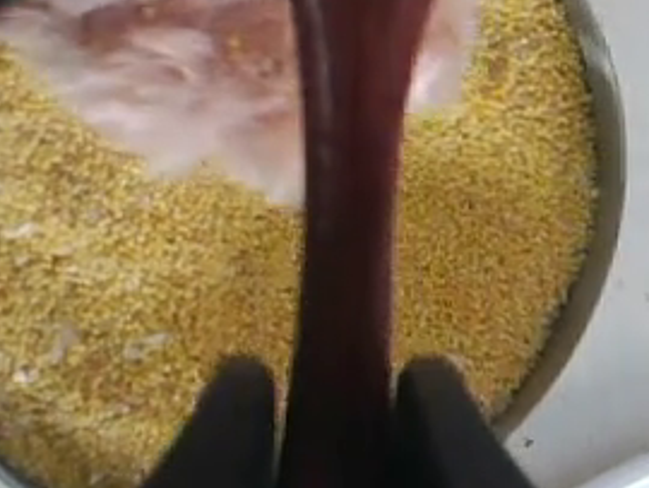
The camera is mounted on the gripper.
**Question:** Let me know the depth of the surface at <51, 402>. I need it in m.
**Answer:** 0.237

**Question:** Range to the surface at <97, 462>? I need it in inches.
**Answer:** 9.6

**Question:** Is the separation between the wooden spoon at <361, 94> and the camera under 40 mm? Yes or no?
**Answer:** no

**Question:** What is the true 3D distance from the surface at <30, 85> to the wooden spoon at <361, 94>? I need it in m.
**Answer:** 0.132

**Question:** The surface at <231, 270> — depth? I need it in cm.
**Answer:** 25.7

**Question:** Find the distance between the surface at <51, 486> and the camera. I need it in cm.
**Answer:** 24.4

